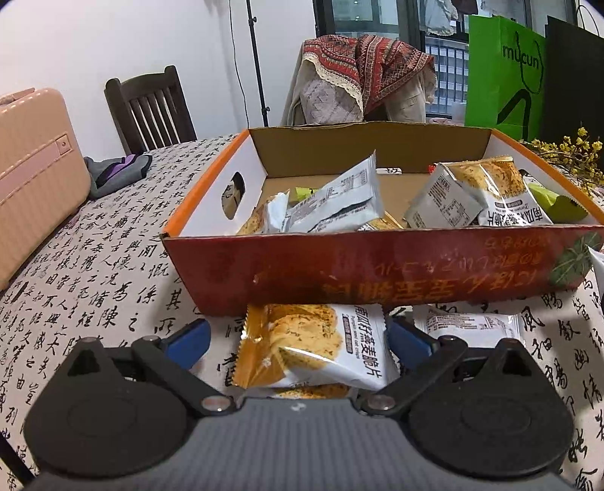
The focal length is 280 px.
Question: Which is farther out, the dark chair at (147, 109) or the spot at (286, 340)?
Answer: dark chair at (147, 109)

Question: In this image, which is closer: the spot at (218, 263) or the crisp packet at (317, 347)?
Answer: crisp packet at (317, 347)

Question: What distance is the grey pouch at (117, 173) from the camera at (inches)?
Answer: 17.8

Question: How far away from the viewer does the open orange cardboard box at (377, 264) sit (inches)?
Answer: 5.7

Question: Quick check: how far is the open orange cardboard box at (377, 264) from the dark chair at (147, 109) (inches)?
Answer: 37.5

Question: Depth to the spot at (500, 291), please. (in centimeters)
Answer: 16.1

